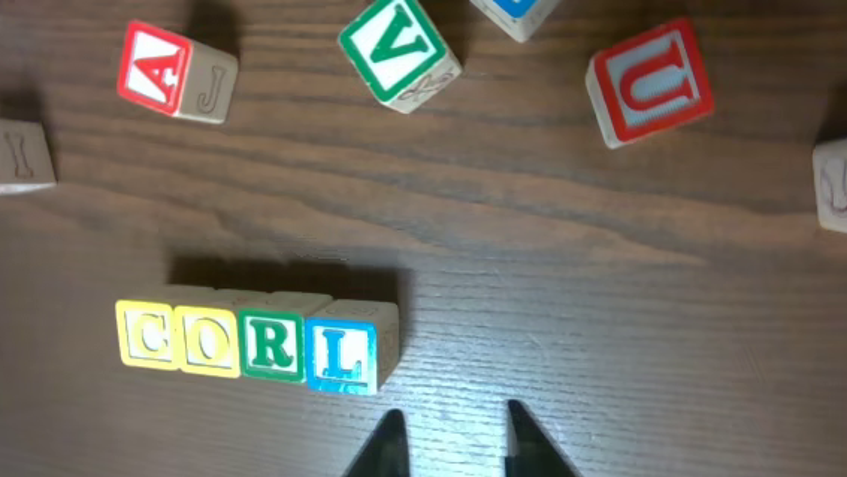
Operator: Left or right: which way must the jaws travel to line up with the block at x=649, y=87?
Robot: Right.
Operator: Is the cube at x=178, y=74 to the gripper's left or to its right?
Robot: Left.
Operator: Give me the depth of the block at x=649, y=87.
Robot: 0.150m.
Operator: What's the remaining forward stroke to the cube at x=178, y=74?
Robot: 0.124m.
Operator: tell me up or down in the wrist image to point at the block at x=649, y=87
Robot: Up.
